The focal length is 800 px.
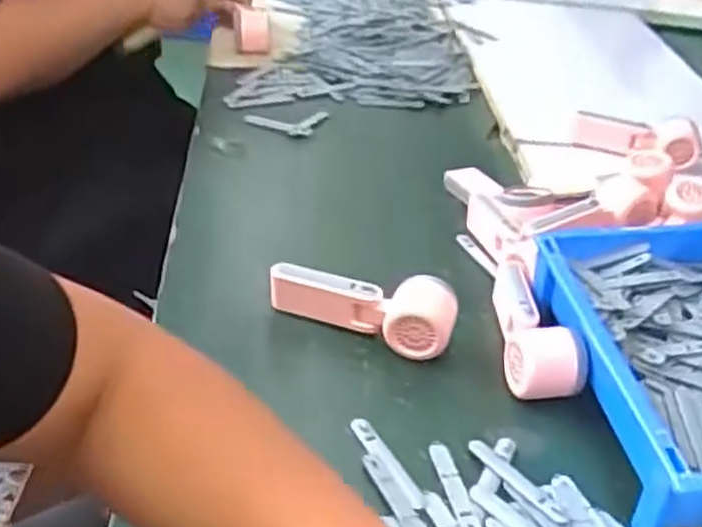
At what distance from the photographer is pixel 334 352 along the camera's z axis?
2.303ft

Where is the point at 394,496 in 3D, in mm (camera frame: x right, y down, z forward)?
(31, 168, 562)

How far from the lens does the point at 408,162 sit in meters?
1.097

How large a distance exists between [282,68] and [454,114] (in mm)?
268

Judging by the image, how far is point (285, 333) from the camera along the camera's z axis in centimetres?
74.0

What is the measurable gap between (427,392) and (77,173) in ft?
1.995

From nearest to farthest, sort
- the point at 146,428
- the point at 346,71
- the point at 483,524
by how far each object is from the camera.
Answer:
the point at 146,428 → the point at 483,524 → the point at 346,71

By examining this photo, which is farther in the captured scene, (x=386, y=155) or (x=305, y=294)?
(x=386, y=155)

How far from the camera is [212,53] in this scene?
1.226 m

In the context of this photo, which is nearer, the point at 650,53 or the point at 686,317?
the point at 686,317

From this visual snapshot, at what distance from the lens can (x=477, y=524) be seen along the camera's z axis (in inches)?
21.34

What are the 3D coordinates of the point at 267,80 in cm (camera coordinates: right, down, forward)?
(-12.0, -26.6, 120.4)

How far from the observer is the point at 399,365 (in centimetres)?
69.5

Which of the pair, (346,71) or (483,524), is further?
(346,71)

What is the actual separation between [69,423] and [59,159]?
772mm

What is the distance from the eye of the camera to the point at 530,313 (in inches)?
27.43

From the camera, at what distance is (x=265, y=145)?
105.6cm

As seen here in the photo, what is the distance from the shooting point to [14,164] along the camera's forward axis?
3.468ft

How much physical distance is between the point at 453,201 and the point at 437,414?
0.428m

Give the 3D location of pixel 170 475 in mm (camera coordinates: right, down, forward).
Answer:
(-84, 99, 371)

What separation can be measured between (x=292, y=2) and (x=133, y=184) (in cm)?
65.4

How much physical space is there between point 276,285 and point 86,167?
457mm

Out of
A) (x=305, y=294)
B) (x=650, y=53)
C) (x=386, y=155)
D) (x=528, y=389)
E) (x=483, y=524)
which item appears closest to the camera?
(x=483, y=524)
